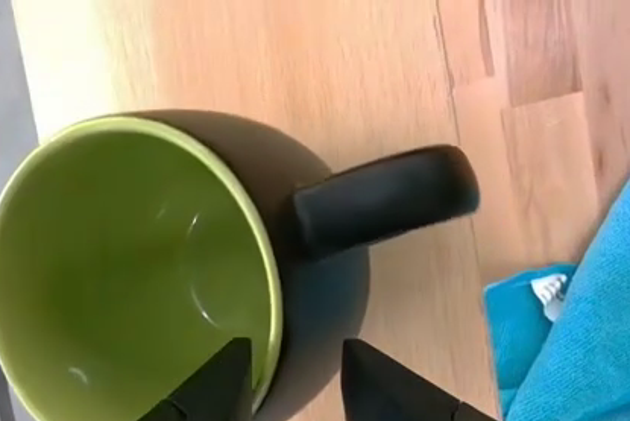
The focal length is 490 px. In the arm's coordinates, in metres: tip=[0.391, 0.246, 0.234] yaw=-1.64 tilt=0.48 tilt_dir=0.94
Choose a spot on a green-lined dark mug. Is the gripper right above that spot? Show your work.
Green-lined dark mug: at (157, 227)
Spot straight below the gripper: (386, 300)
Error right in the image: about -0.061 m
Error up in the image: about 0.030 m
Image right, in the arm's axes = (cos(yaw), sin(yaw)) = (cos(-1.64), sin(-1.64)) = (-0.069, -0.998)
Image up, in the arm's axes = (-sin(yaw), cos(yaw)) = (0.998, -0.069)
Move = error right * image right + error up * image up = -0.061 * (-0.069, -0.998) + 0.030 * (0.998, -0.069) = (0.034, 0.059) m
New position = tip + move = (0.391, 0.246) + (0.034, 0.059) = (0.425, 0.305) m
Length of the move = sqrt(0.034^2 + 0.059^2) = 0.068 m
Lined up (within 0.02 m)? 0.068 >= 0.02, so no
